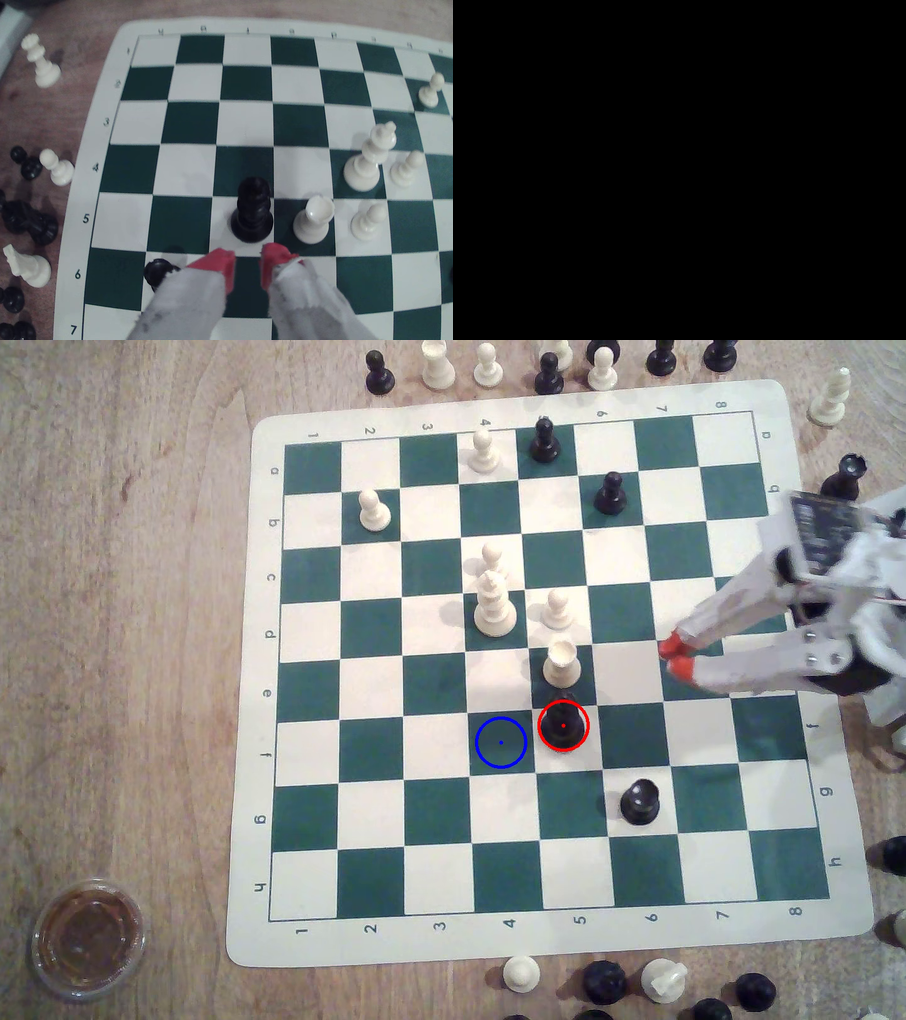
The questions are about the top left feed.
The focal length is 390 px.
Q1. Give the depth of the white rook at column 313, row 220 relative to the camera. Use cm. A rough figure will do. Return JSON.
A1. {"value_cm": 19}

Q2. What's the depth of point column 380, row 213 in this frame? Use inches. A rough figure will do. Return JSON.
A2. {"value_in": 8}

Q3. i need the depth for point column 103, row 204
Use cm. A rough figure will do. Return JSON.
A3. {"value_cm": 23}

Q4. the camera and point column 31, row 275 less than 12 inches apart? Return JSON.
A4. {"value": true}

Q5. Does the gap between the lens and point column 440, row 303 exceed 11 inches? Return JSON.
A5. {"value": false}

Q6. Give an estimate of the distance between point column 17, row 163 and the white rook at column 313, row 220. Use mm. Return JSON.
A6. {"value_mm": 191}

